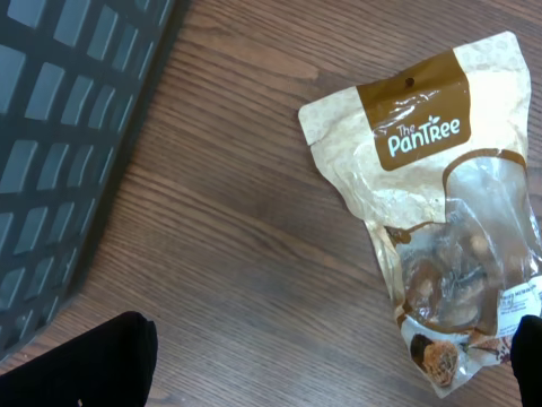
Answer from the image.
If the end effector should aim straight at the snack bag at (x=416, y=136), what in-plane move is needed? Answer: 6.0 cm right and 0.6 cm up in the gripper frame.
